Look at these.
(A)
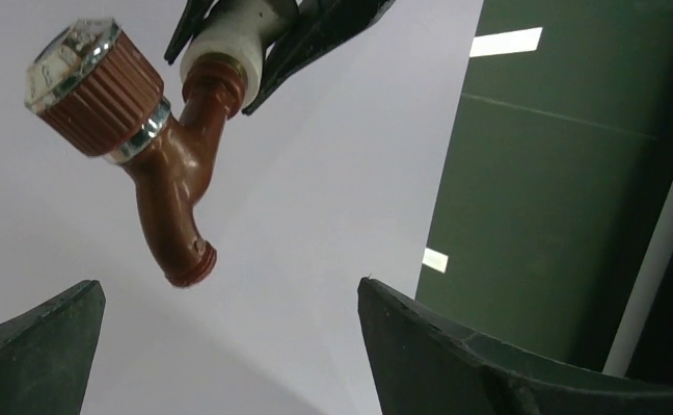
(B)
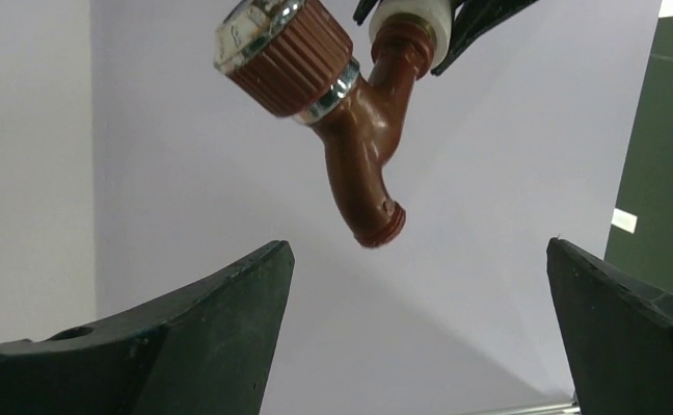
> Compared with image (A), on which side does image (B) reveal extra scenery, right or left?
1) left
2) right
1) left
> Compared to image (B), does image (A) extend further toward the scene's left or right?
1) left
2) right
2) right
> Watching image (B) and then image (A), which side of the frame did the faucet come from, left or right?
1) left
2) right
2) right
